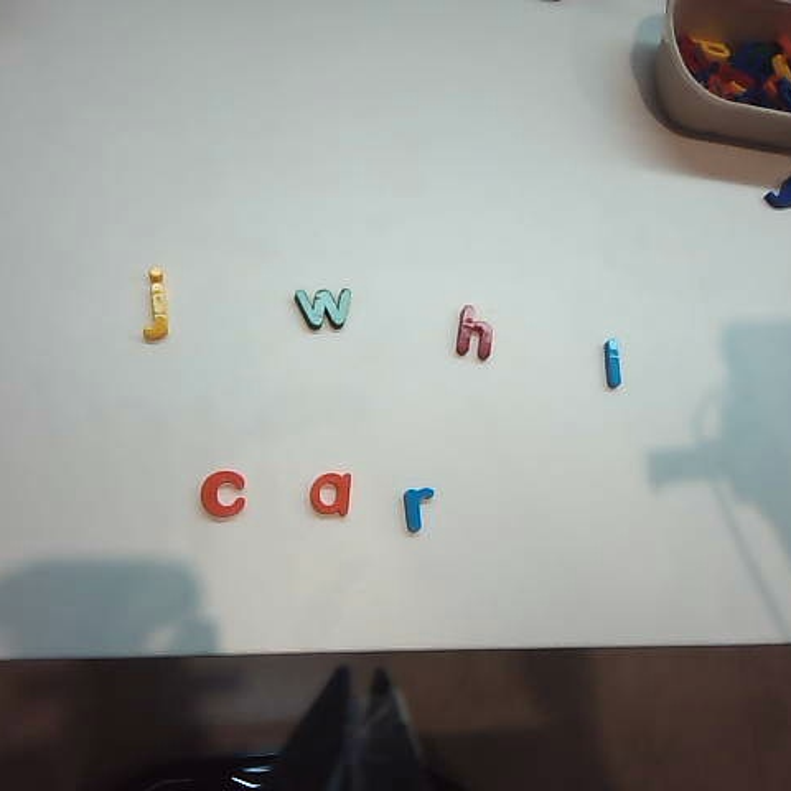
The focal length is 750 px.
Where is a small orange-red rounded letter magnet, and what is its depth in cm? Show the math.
Position in the image: (332, 478)
Endpoints: (330, 473), (330, 514)
Apparent size = 514 - 473 = 41 px
Physical size ≈ 2.3 cm
Distance from the camera = focal length × physical size / apparent size = 750 × 2.3 / 41 = 42.1 cm
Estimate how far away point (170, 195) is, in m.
0.445
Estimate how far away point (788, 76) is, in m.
0.572
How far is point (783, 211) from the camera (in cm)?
56.6
